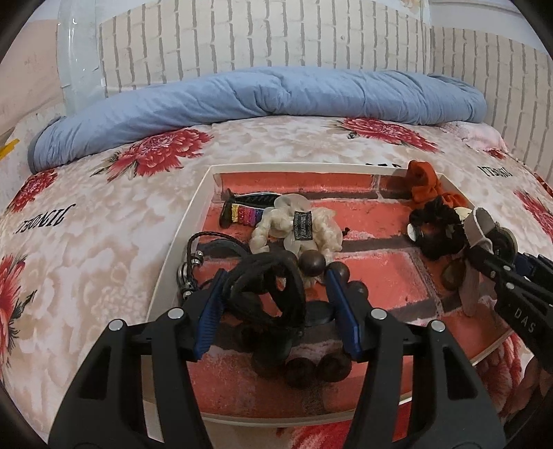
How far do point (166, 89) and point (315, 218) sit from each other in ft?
1.999

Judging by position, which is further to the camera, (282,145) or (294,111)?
(294,111)

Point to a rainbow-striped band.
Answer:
(244, 214)

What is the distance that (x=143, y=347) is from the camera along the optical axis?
6.1 cm

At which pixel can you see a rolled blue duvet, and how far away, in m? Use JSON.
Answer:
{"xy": [270, 93], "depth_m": 0.503}

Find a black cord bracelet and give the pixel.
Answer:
[194,256]

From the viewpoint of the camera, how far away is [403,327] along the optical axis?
0.209 ft

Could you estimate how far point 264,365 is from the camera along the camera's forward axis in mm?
95

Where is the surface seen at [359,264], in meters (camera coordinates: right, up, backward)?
(0.070, -0.037, -0.167)

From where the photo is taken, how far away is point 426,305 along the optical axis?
0.130 metres

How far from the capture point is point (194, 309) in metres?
0.081

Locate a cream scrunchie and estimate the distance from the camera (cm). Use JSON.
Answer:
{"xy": [297, 228], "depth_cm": 17.1}

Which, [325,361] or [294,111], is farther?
[294,111]

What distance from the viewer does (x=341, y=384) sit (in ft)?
0.312

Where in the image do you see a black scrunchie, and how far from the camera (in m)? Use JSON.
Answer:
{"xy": [436, 231], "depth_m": 0.172}

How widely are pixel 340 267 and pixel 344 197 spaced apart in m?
0.125

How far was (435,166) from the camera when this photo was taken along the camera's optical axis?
312 millimetres

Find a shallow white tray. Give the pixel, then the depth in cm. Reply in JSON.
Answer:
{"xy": [180, 242], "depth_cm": 15.2}

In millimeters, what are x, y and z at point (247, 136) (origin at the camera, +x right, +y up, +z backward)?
(-59, 172, -416)

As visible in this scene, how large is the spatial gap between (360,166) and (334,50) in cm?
93.8

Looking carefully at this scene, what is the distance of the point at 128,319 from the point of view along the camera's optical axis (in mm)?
120

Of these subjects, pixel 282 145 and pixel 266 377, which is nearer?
pixel 266 377

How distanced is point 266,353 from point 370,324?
2.28 inches
